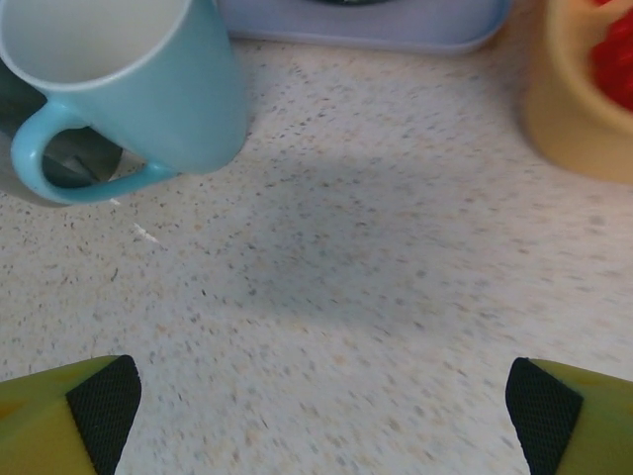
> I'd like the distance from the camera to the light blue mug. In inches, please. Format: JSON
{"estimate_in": 5.5}
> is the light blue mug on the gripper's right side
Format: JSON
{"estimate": false}
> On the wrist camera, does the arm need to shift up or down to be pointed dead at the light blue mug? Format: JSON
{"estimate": "up"}
